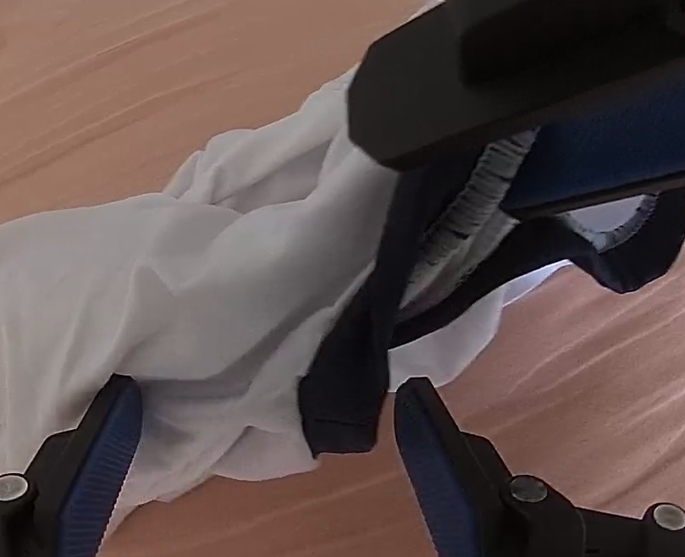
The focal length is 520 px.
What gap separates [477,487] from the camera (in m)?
0.082

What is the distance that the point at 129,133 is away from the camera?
0.231m

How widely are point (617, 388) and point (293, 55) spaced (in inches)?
8.04

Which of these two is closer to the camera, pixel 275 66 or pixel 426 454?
pixel 426 454

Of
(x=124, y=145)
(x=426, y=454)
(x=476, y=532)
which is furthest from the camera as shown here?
(x=124, y=145)

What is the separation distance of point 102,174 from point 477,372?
182mm

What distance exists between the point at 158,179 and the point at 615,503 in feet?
0.689

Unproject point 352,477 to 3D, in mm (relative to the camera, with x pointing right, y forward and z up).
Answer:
(4, 143, -57)

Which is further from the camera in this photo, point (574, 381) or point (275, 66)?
point (275, 66)

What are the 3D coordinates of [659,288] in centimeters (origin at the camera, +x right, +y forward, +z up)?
(10.8, 15.4, -0.5)

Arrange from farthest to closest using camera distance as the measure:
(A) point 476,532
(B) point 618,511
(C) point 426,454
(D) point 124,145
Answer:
(D) point 124,145, (B) point 618,511, (C) point 426,454, (A) point 476,532

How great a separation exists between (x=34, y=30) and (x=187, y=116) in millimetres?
217

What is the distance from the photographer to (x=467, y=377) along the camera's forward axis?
15.3cm

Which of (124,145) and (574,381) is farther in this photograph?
(124,145)

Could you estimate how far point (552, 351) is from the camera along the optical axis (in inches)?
5.97

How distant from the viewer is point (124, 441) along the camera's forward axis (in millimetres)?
104

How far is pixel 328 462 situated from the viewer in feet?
0.480

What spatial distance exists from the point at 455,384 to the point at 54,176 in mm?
206

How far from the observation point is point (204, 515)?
142 millimetres

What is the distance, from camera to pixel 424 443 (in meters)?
0.101

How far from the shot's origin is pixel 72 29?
0.305 m

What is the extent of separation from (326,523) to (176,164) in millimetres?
157

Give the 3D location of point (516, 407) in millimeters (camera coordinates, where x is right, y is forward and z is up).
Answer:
(52, 146, -38)
